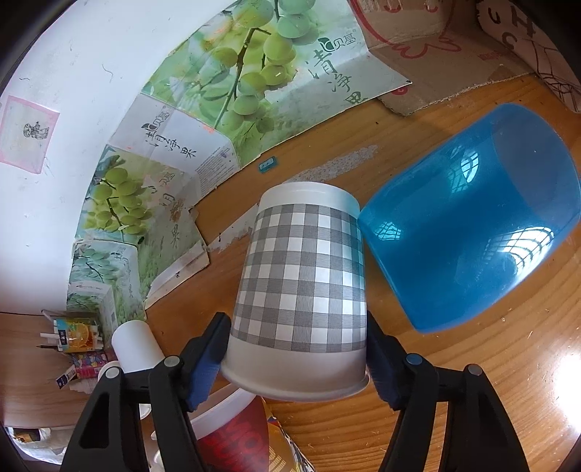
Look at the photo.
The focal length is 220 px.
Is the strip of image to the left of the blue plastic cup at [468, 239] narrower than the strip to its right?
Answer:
no
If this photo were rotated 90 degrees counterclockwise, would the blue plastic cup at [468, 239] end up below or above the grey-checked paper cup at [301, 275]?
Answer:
above
